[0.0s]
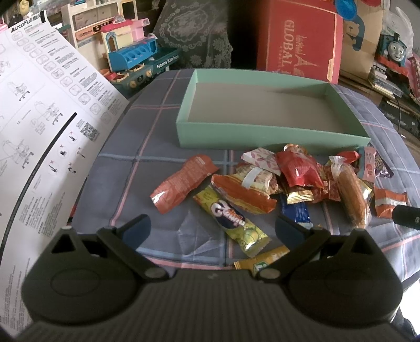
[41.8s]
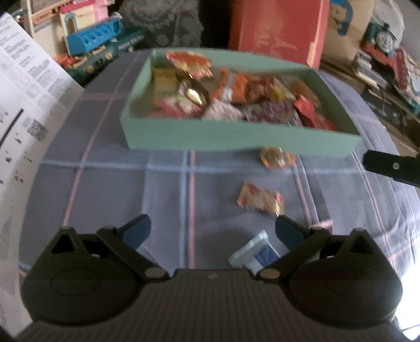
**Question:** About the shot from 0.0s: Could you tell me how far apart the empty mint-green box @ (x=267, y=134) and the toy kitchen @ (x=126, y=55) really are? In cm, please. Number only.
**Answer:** 75.2

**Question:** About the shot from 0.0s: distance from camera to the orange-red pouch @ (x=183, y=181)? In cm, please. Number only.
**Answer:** 29.1

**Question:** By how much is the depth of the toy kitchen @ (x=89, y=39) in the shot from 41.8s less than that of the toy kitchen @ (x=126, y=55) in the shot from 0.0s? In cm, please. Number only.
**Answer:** 17.1

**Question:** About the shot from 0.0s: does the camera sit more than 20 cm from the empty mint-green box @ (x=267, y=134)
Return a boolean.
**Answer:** True

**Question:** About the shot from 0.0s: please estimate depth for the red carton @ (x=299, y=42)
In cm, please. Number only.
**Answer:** 57.4

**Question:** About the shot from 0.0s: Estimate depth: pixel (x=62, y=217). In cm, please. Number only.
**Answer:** 30.1

